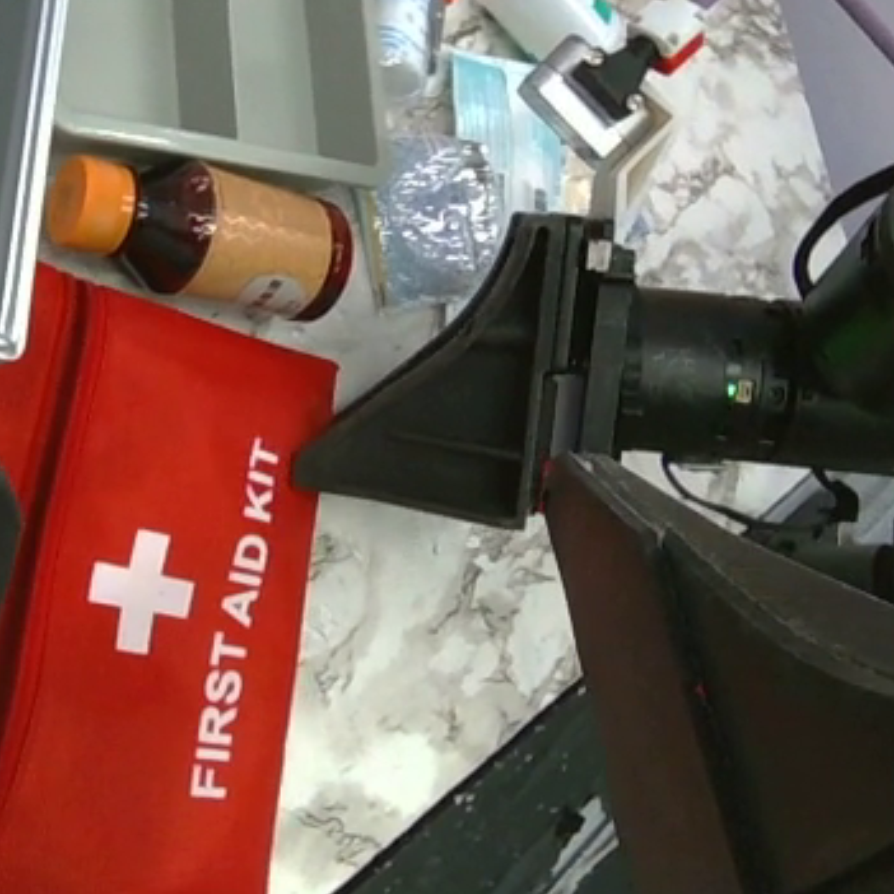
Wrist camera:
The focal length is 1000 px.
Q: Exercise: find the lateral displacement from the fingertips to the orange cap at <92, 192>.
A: 6.1 centimeters to the left
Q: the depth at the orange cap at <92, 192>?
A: About 29.4 centimeters
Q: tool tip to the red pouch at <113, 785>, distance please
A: About 18.1 centimeters
